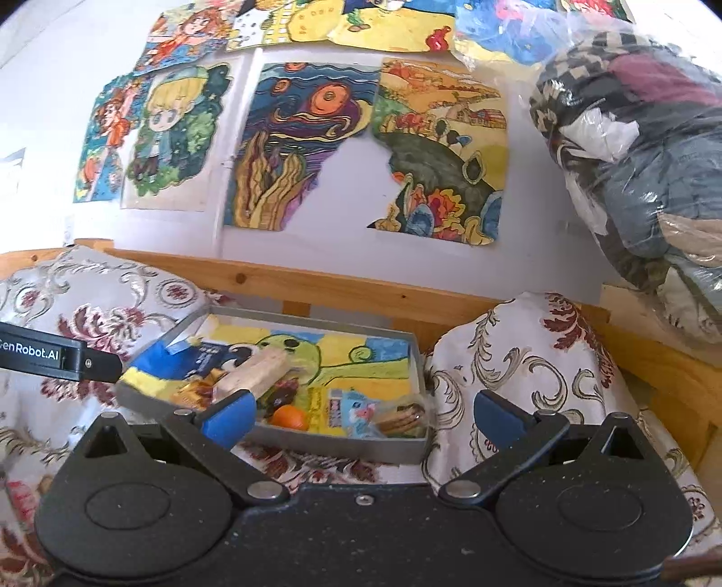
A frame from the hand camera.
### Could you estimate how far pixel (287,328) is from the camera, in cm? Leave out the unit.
53.9

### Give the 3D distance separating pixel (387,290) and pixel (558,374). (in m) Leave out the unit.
0.312

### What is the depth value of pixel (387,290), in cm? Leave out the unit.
55.1

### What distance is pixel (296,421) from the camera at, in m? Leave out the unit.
0.312

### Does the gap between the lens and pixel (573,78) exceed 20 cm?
Yep

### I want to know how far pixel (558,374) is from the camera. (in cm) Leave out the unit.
30.3

